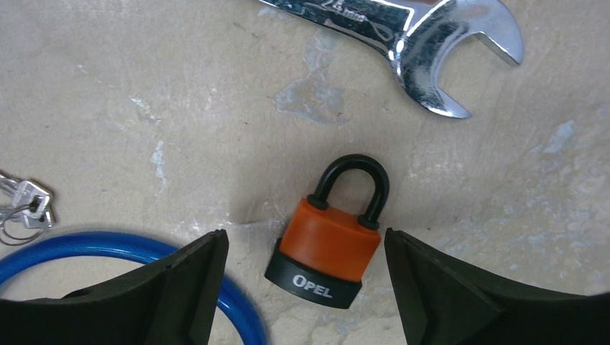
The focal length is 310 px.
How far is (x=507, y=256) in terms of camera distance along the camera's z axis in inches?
6.38

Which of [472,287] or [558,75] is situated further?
[558,75]

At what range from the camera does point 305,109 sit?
0.462ft

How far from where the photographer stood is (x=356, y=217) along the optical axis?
15.3 centimetres

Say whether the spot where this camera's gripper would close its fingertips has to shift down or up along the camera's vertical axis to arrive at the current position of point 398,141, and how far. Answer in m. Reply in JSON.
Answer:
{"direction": "up", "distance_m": 0.042}

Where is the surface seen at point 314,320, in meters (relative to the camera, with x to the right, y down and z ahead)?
(0.002, 0.085, 0.184)

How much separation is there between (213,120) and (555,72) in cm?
15.0

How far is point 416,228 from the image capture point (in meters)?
0.159

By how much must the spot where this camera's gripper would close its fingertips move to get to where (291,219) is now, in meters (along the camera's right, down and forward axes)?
(-0.007, -0.006, 0.000)

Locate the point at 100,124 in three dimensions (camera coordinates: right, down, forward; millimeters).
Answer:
(-101, -25, 148)

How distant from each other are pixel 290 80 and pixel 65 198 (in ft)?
0.443

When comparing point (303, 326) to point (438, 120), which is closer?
point (438, 120)

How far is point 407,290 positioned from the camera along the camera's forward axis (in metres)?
0.116

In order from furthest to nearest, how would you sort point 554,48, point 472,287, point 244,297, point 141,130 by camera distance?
1. point 244,297
2. point 141,130
3. point 554,48
4. point 472,287

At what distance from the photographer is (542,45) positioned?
0.126 metres

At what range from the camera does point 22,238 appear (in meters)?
0.173

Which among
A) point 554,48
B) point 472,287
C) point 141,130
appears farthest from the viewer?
point 141,130

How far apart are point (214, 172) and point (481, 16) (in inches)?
5.20

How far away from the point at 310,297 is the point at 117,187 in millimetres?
112

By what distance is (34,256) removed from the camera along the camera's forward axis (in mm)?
166

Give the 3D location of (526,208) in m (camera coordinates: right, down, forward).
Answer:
(0.106, 0.016, 0.152)

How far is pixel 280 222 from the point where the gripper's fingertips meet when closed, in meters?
0.019

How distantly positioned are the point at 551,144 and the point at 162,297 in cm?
16.6

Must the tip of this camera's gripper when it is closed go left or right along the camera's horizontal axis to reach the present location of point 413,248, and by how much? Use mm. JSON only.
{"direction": "right", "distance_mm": 39}

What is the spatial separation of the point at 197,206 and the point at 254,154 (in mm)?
43

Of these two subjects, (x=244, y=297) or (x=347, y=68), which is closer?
(x=347, y=68)

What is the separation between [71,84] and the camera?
0.142 m
